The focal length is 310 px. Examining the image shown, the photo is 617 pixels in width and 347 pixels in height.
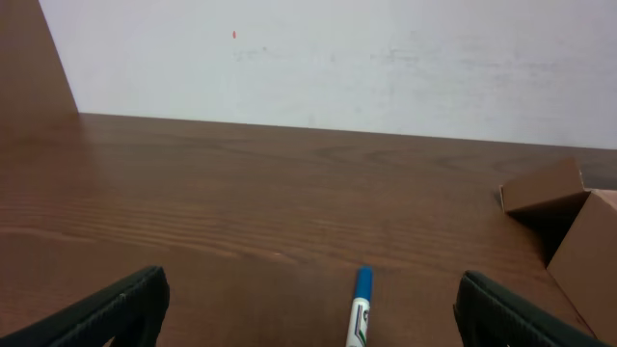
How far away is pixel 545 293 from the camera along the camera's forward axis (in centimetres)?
30.1

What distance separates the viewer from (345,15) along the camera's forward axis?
0.521 meters

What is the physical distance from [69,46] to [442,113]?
735 millimetres

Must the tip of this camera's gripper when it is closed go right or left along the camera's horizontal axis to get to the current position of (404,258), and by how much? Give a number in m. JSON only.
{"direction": "right", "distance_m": 0.101}

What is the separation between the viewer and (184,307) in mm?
277

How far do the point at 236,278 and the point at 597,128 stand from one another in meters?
0.669

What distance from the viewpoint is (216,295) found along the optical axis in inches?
11.42

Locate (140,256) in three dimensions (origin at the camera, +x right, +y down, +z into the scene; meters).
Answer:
(-0.180, 0.087, 0.327)

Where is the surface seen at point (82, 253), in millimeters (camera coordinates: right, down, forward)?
(-243, 84, 329)

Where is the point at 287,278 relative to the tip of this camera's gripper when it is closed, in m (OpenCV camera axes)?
(-0.022, 0.069, 0.215)

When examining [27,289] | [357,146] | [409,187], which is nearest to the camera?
[27,289]

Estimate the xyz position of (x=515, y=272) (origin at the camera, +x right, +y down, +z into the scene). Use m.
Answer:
(0.213, 0.102, 0.323)

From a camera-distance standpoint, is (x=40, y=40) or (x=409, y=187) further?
(x=40, y=40)

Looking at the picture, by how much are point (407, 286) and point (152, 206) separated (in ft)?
1.047

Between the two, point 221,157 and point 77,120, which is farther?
point 77,120

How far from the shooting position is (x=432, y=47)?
52.6cm

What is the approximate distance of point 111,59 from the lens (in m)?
0.613

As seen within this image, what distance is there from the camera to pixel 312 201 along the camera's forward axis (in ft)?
1.376

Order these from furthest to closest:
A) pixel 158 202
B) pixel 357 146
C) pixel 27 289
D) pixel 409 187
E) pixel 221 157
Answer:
pixel 357 146 → pixel 221 157 → pixel 409 187 → pixel 158 202 → pixel 27 289

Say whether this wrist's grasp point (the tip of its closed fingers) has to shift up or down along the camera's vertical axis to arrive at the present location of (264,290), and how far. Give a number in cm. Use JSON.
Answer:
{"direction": "down", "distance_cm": 7.6}

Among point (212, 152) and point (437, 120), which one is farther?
point (437, 120)

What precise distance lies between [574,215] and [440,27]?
343mm

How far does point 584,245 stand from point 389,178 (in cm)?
24.2

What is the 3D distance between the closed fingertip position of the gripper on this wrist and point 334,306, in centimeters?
20.8

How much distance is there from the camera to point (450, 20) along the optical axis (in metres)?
0.503

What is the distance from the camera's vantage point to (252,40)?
561 millimetres

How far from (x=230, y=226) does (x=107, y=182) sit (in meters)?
0.216
